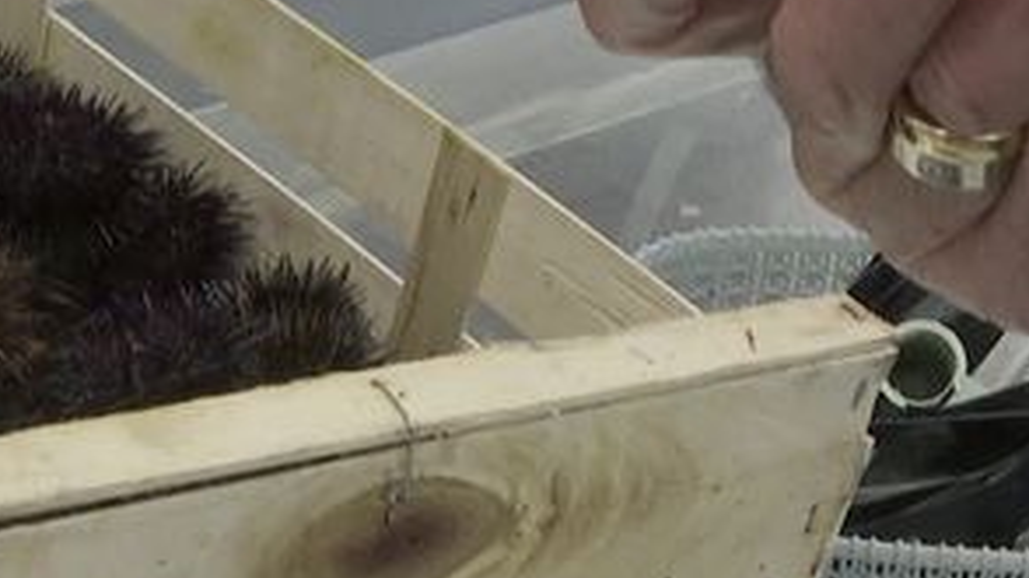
Input: what is distance of the gold ring to the camera
1. 57 cm
2. 39 cm
3. 84 cm
Output: 1. 57 cm
Input: How far does the camera sit from the wooden crate side panel near (222, 33)?
1. 78 cm
2. 48 cm
3. 207 cm
4. 127 cm
Output: 1. 78 cm
Input: What is the longest measurement of the gold ring? Roughly is fine.
Output: 2 cm.
